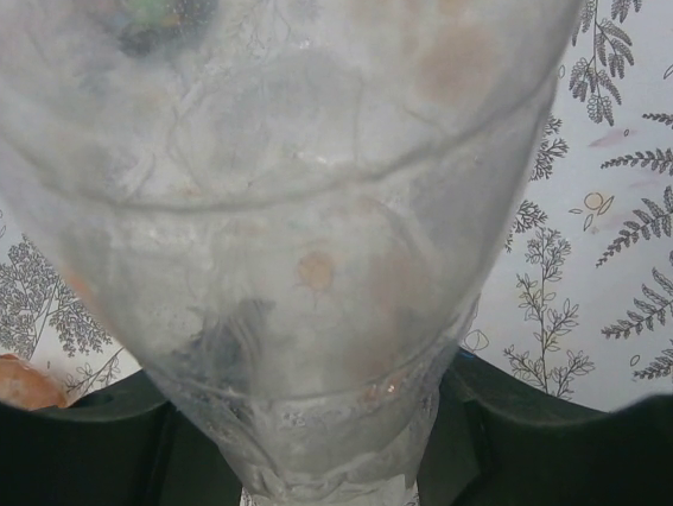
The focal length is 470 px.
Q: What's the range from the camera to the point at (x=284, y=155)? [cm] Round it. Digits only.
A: 20
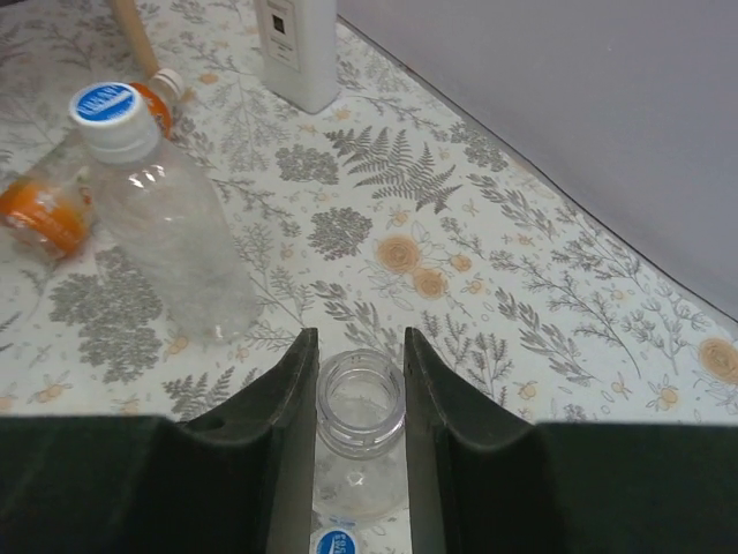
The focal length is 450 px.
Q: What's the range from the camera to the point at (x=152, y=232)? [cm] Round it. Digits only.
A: 23
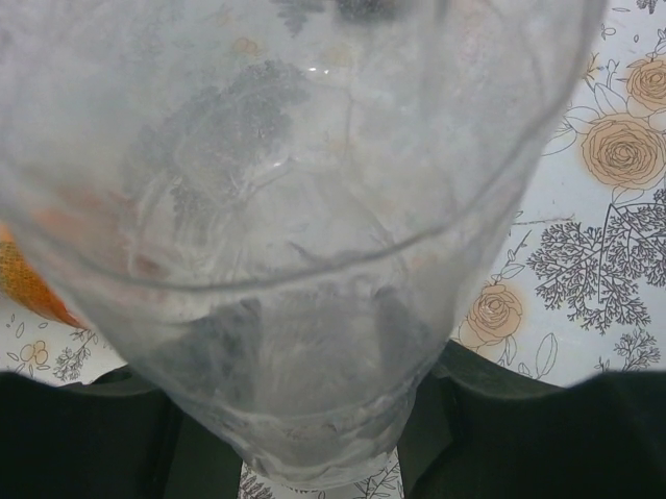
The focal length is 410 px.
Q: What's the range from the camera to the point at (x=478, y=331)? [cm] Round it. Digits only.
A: 20
